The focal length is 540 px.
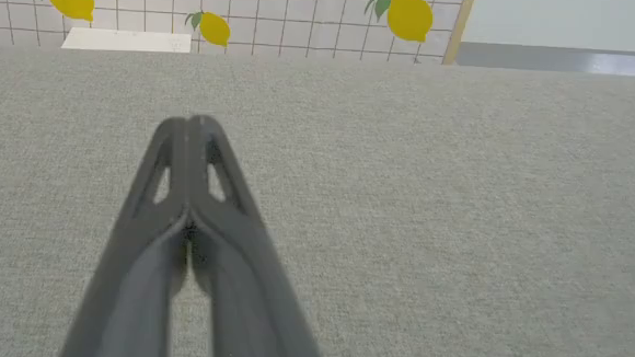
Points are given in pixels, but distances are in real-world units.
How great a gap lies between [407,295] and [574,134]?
0.206 meters

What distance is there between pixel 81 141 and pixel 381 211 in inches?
6.70

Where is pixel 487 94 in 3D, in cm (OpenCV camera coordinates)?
(12.2, -6.4, 43.3)

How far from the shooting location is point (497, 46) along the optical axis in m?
1.250

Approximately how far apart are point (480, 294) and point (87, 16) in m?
0.804

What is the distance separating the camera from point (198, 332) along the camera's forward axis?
0.220 meters

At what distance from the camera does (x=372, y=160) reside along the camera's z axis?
0.331m

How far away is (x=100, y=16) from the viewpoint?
846mm

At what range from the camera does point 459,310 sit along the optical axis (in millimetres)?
260

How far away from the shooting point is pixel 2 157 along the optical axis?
0.884 ft

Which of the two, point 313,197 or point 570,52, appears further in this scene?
point 570,52

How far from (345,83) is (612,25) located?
1.067m

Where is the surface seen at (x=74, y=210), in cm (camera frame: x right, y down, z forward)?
(-11.9, 1.8, 25.1)

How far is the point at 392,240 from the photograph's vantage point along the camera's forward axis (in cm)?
28.2

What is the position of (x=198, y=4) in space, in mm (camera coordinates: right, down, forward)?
(-194, -295, 866)

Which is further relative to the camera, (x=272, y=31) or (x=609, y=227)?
(x=272, y=31)

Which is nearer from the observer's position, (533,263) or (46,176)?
(46,176)

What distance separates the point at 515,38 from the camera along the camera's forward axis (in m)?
1.243

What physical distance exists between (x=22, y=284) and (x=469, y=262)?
20.4cm

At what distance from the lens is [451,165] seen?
341 millimetres

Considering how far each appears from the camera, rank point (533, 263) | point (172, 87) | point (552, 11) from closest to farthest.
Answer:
point (533, 263), point (172, 87), point (552, 11)

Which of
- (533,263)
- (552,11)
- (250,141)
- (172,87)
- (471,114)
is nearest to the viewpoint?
(533,263)

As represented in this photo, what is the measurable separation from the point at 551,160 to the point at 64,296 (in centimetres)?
29.1
